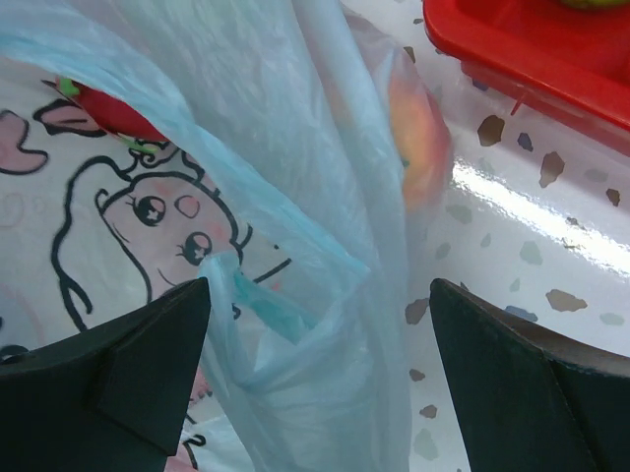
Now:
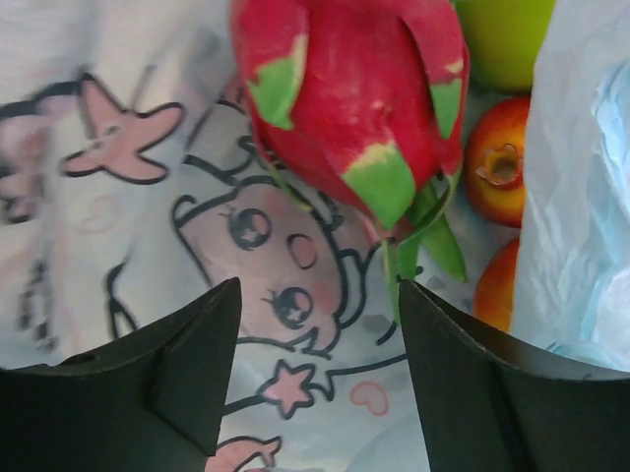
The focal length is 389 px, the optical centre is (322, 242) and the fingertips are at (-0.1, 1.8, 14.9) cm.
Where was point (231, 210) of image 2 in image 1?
[133, 200]
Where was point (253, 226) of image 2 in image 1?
[153, 208]
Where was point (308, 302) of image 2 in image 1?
[206, 239]
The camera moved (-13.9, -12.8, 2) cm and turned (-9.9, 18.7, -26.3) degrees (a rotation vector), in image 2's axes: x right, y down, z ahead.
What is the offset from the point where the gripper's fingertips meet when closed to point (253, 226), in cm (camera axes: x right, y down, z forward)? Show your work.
Match in image 1: (153, 208)
Lens distortion: small
Corrected for the turn = (153, 208) rotated by (9.9, -18.7, 26.3) degrees = (23, -3)
Shift in x = 23 − 253 = -230 px
Pixels from centre = 23 − 322 = -299 px
Depth = (focal length × move right − pixels from centre × move ahead) ÷ shift = (389 × (-13.9) − (-299) × 2) ÷ (-230) = (-5407.1 − (-598)) ÷ (-230) = -4809.1 ÷ (-230) = 20.9 cm
Right of the camera = (x − centre x) × depth ÷ focal length = (253 − 322) × 20.9 ÷ 389 = -3.7 cm
Down from the camera = (y − centre y) × depth ÷ focal length = (226 − 242) × 20.9 ÷ 389 = -0.9 cm
Offset = (right, down, depth) − fingertips = (-3.7, -0.9, 20.9) − (-0.1, 1.8, 14.9) = (-3.6, -2.7, 6.0) cm
If I closed now, would that point be between the fingertips? no
